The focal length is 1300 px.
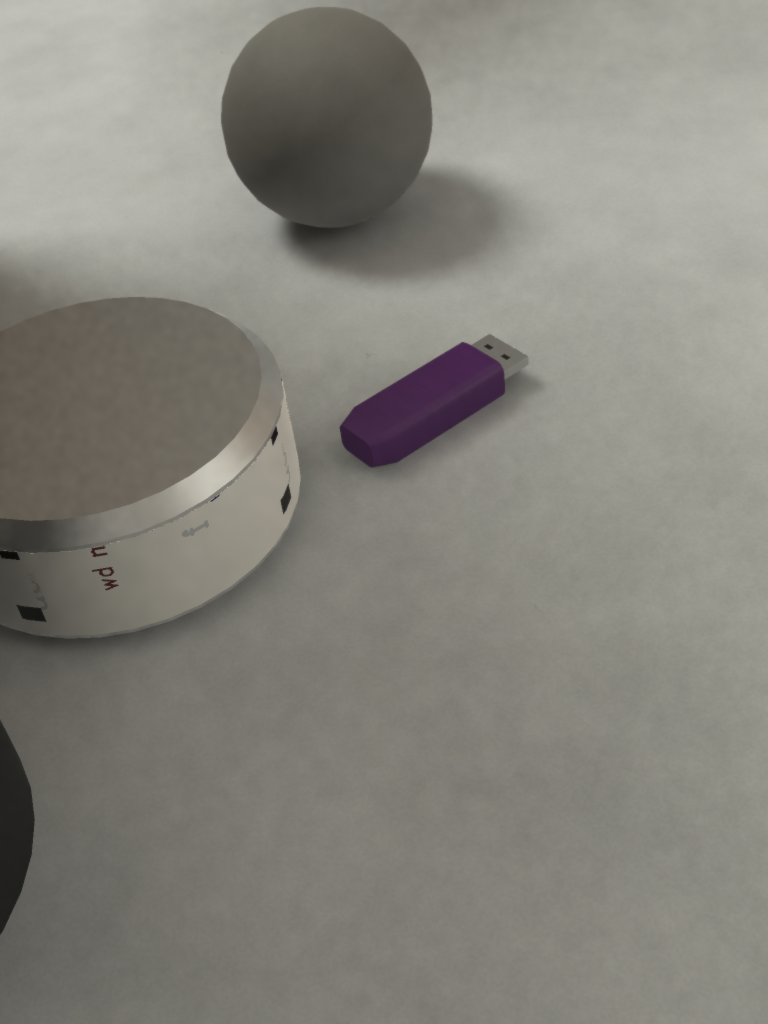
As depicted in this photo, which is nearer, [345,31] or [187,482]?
[187,482]

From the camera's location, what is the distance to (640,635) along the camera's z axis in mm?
266

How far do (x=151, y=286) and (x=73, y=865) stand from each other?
0.628 feet

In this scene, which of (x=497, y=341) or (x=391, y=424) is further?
(x=497, y=341)

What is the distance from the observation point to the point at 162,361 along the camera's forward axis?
11.49 inches

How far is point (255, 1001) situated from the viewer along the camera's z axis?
0.22m

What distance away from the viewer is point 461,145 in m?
0.42

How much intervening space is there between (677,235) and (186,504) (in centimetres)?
18.1

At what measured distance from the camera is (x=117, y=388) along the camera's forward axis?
286 millimetres

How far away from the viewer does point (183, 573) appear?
0.886ft

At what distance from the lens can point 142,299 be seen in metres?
0.31

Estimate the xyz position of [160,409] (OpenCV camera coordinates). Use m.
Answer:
(-0.048, -0.022, 0.279)

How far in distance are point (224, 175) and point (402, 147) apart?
8.5 cm

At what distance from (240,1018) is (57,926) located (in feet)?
0.13

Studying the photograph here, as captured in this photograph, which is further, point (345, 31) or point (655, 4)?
point (655, 4)

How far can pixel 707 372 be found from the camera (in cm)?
32.4

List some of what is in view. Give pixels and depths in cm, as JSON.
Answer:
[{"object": "ball", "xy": [326, 117], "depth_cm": 34.8}, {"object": "plug", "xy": [429, 401], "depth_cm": 31.1}]

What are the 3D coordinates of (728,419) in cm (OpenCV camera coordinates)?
(8.2, -2.2, 31.1)
